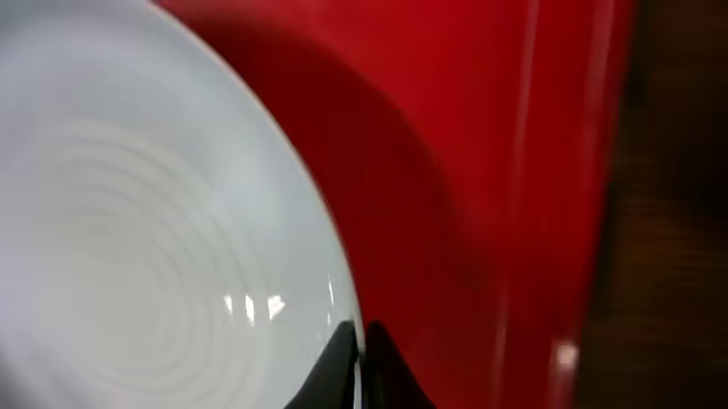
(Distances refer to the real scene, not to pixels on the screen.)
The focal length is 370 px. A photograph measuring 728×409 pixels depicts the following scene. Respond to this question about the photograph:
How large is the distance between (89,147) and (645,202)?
167 mm

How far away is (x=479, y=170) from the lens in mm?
103

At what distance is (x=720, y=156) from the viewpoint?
9.2cm

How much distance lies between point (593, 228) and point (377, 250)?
0.202 feet

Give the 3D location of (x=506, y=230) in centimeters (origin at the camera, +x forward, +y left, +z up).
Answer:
(10.5, -4.2, -0.8)

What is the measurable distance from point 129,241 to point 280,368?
67 mm

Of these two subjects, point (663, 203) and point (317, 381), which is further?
point (663, 203)

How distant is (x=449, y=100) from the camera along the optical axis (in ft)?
0.326

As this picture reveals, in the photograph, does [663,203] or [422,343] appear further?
[422,343]

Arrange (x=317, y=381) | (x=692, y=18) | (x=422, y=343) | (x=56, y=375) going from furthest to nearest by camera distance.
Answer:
(x=56, y=375)
(x=422, y=343)
(x=692, y=18)
(x=317, y=381)

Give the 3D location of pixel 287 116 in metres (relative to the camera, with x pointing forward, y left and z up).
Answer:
(0.111, 0.022, 0.026)

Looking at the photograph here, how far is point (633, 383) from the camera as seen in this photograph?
11.1 cm

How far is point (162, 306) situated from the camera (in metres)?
0.129

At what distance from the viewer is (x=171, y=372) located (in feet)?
0.440

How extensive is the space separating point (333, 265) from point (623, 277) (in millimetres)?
83

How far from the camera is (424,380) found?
0.397 ft

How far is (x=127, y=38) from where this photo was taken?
0.109 m

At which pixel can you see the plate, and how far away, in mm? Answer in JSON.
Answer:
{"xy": [138, 228], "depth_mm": 124}
